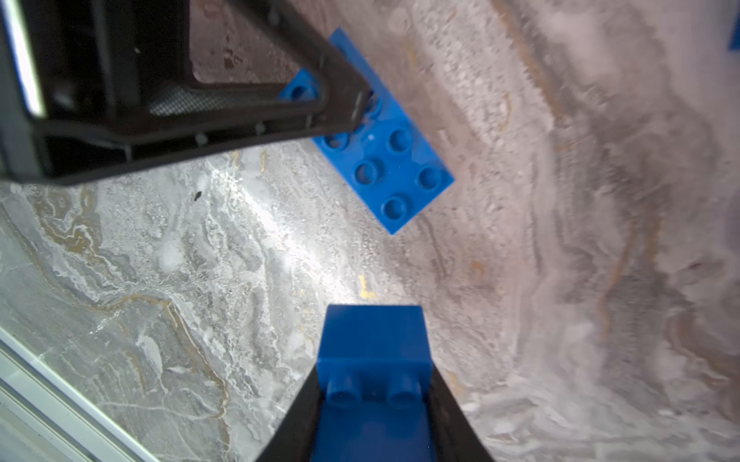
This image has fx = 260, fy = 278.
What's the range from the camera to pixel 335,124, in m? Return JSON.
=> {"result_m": 0.085}
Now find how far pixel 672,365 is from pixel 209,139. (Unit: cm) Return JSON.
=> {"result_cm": 24.4}
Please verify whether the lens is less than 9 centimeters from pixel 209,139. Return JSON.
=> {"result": true}
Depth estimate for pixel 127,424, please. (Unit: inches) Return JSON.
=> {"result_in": 7.5}
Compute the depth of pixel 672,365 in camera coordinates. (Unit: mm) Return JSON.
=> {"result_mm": 144}
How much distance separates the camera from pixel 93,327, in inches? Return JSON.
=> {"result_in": 6.8}
